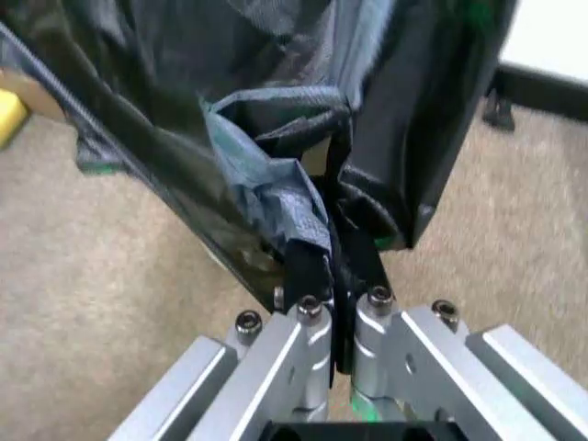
* **deeper object, the surface at (503, 153) vs the surface at (170, 310):** The surface at (503, 153).
* **spatial distance the surface at (503, 153) to the surface at (66, 265):** 65.0 cm.
* **the surface at (110, 362) to the surface at (62, 402) dist:** 5.2 cm.
* **depth of the surface at (66, 265):** 37.9 cm.
